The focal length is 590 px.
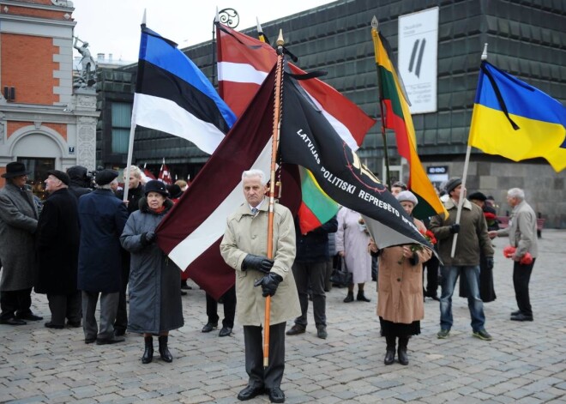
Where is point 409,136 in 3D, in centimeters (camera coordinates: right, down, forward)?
(145, -74, 679)

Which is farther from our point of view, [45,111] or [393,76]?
[45,111]

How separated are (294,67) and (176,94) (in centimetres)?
147

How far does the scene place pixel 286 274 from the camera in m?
5.20

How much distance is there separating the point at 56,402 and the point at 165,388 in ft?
3.17

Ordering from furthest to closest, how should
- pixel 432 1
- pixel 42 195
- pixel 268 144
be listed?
1. pixel 432 1
2. pixel 42 195
3. pixel 268 144

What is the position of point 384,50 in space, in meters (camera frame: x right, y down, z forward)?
(1.15, -1.72, 6.75)

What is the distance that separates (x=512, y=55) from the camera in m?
30.0

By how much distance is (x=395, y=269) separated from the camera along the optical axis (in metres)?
6.68

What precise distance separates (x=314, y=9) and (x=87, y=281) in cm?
3314

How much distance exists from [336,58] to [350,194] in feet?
104

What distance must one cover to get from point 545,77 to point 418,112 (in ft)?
22.6

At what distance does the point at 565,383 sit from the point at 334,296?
5.33 metres

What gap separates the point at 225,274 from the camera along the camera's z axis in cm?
591

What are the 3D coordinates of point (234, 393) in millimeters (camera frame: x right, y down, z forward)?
(-453, 1786, 5551)

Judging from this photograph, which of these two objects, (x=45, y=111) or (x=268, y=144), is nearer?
(x=268, y=144)

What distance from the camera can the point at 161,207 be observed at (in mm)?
6699

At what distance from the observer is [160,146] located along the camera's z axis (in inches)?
2018

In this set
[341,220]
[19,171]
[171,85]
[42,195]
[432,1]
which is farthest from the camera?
[432,1]

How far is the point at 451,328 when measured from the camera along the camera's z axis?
8375 mm

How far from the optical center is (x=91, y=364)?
21.0 feet

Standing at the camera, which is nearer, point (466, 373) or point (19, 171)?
point (466, 373)

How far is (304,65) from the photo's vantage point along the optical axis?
1491 inches
